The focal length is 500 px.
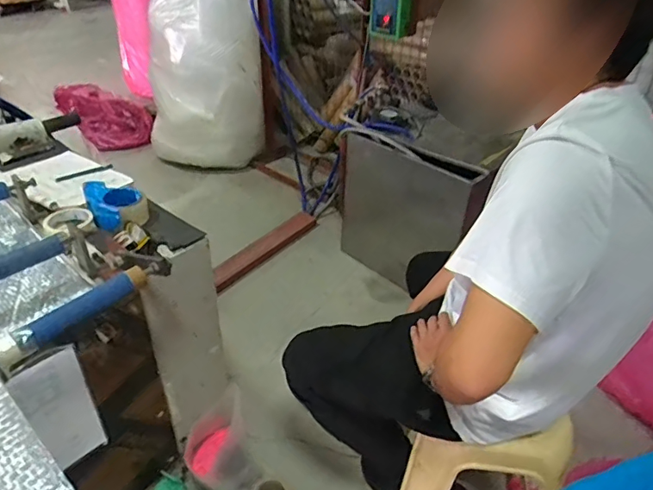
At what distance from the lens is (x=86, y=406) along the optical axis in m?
0.92

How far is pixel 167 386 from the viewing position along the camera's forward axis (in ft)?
3.64

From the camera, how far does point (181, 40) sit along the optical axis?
2.49 meters

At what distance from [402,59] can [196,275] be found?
72.70 inches

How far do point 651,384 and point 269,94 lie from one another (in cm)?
221.6

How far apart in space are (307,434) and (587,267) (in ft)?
3.96

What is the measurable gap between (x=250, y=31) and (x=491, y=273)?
2322 millimetres

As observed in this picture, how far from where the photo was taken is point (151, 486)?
1.18m

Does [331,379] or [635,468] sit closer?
[635,468]

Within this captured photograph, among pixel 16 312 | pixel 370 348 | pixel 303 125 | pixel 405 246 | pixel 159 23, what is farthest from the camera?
pixel 303 125

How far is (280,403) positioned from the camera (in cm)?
165.9

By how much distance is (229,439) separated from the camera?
122.4 centimetres

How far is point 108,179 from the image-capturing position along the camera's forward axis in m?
1.19

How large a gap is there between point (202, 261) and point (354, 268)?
115.3 cm

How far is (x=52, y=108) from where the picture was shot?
231.8 cm

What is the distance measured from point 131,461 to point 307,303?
3.395ft

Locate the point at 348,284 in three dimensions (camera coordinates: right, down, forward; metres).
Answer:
(0.092, 0.164, 2.074)

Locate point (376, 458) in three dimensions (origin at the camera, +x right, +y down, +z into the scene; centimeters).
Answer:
(11.0, 46.7, 108.6)

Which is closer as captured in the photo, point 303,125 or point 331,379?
point 331,379

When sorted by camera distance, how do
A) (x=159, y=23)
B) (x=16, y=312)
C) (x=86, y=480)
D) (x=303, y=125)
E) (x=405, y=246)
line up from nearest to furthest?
(x=16, y=312) < (x=86, y=480) < (x=405, y=246) < (x=159, y=23) < (x=303, y=125)

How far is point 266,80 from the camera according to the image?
2.71m

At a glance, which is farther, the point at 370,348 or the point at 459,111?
the point at 459,111

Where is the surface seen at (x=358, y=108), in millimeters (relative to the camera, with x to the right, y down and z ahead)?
(130, -548, 1992)
